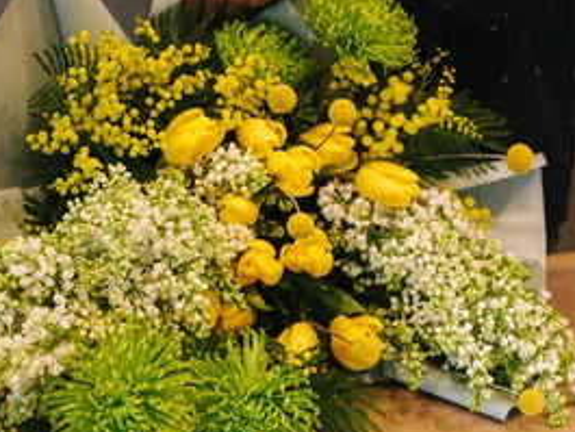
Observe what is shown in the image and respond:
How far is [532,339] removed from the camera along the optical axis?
40.3 inches

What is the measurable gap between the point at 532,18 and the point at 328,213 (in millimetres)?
615

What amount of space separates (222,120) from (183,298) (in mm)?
154

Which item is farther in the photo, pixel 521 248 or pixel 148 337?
pixel 521 248

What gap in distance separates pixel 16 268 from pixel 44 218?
132mm

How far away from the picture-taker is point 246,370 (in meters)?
0.93

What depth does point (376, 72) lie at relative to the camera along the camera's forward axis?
3.56ft

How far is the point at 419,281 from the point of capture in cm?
102

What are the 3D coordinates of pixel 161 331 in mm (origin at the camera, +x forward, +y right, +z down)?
(934, -94, 86)

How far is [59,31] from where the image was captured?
1.04 metres

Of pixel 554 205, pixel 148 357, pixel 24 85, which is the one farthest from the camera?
pixel 554 205

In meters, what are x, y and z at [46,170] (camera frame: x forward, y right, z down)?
(1.03, -0.20, -0.04)

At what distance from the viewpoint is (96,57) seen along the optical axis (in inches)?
39.8

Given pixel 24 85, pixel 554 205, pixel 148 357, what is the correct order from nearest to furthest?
pixel 148 357
pixel 24 85
pixel 554 205

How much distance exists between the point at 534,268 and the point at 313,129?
0.25 m

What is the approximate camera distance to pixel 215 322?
38.5 inches

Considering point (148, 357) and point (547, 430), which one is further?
point (547, 430)

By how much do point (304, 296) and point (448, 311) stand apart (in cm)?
12

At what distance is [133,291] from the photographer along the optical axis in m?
0.93

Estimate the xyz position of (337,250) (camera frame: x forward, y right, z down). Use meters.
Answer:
(1.05, 0.04, 0.03)

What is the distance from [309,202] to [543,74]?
0.62 meters

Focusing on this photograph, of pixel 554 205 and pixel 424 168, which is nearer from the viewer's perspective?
pixel 424 168

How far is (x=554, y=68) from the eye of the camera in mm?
1590
